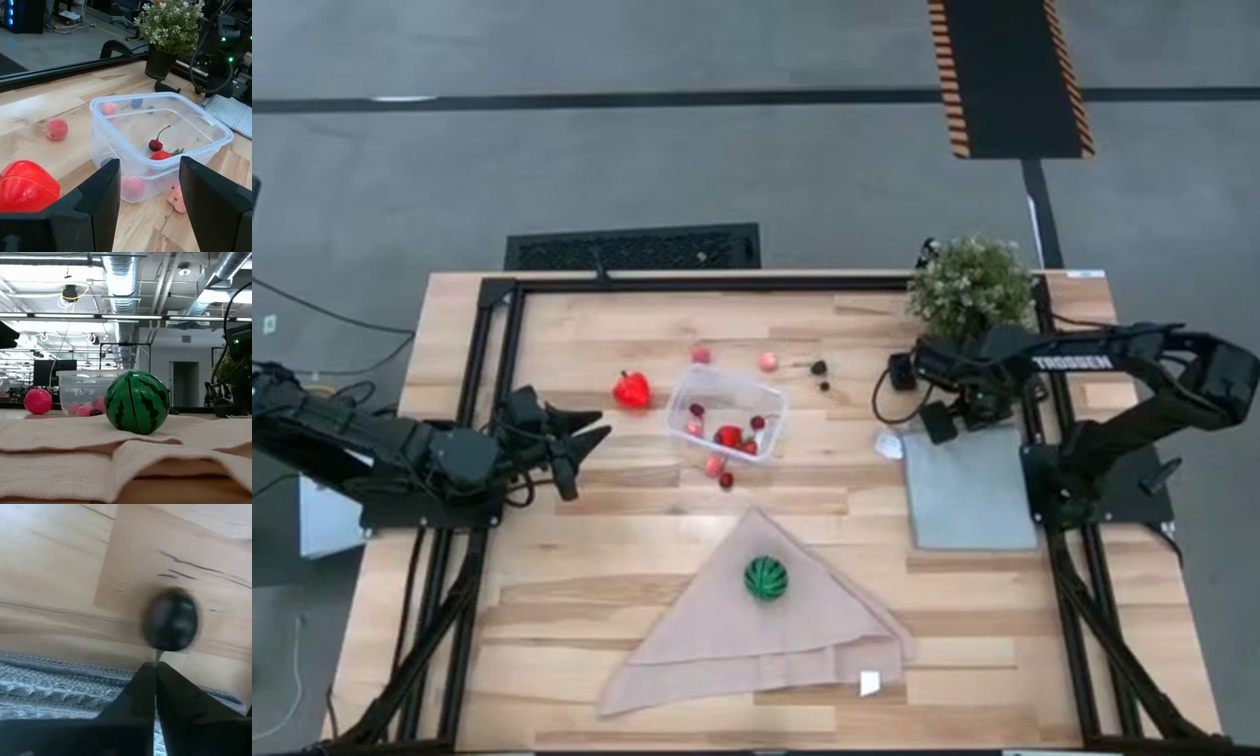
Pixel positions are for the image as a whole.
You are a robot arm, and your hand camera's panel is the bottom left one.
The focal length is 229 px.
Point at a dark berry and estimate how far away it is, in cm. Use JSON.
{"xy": [171, 621], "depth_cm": 9.3}
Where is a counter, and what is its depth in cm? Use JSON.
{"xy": [34, 567], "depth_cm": 8.5}
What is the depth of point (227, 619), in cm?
11.2
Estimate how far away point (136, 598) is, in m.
0.098
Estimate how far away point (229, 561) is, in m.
0.102
